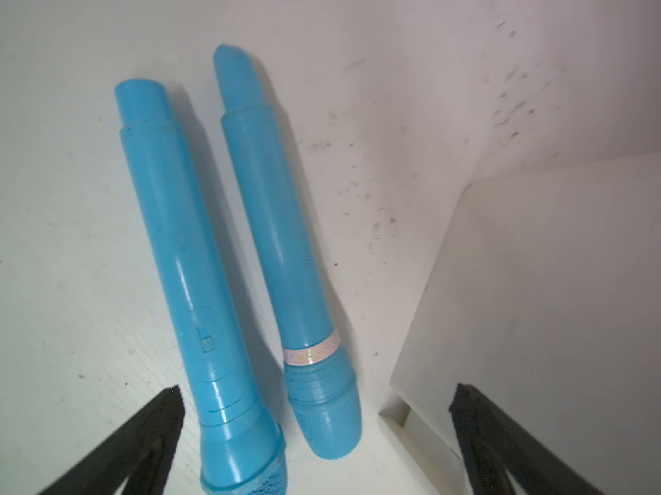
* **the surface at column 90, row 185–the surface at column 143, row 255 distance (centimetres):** 4.5
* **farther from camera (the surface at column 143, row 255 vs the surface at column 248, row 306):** surface at column 248, row 306
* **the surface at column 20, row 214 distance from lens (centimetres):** 13.7
